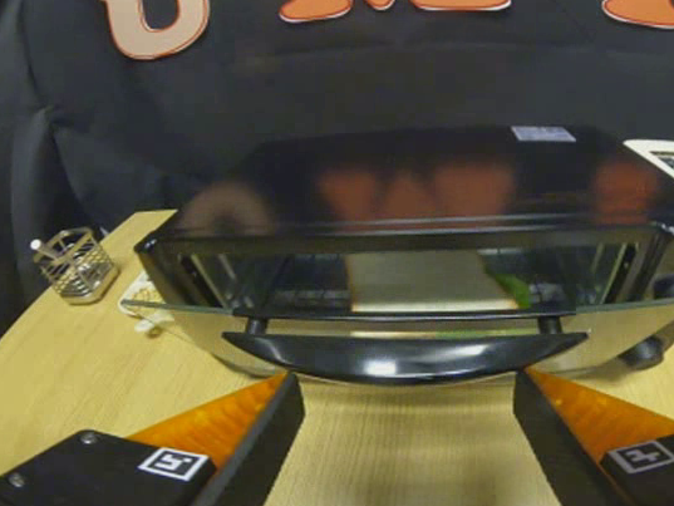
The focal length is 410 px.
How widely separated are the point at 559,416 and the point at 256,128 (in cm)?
71.9

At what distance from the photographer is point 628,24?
0.409 meters

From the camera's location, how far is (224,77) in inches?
25.80

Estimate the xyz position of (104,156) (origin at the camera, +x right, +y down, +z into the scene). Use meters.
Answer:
(-0.578, -0.257, 0.865)

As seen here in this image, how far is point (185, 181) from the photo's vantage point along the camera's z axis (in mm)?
845

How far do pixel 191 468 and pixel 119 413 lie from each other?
14.54 inches

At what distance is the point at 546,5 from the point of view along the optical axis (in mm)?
436

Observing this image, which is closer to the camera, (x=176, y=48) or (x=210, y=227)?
(x=210, y=227)

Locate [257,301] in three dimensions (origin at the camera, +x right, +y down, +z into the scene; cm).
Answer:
(-7.3, 5.1, 37.1)

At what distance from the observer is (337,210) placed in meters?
0.257

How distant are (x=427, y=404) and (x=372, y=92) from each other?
0.529 metres

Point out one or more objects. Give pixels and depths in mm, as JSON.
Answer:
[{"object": "open toaster oven", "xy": [433, 199], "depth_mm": 254}]

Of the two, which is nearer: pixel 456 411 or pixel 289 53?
pixel 456 411

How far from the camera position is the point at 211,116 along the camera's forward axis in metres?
0.718

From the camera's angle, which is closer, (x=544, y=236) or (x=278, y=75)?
(x=544, y=236)

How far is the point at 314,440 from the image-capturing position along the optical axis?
0.307 m

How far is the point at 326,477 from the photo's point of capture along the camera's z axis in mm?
274

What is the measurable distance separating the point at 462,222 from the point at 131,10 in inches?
31.50
